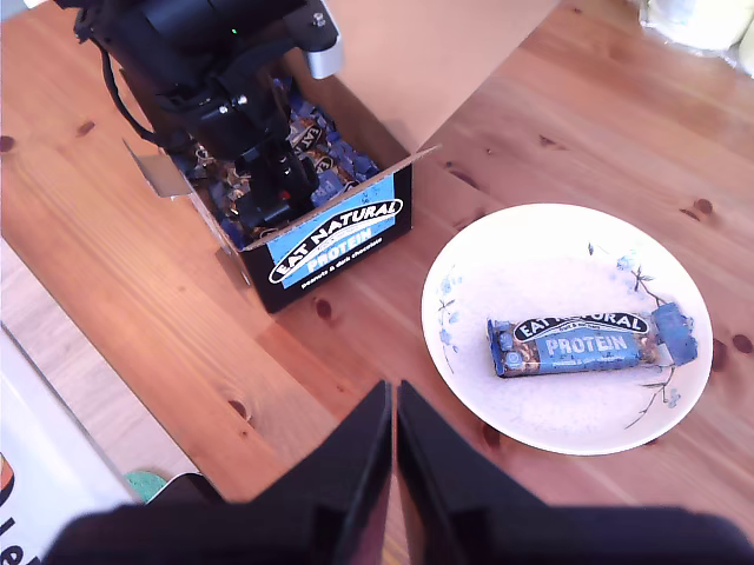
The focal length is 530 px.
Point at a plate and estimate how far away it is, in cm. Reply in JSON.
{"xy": [471, 296], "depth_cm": 40.9}
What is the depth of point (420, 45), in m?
0.405
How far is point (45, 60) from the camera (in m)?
0.611
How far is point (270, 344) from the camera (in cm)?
40.9
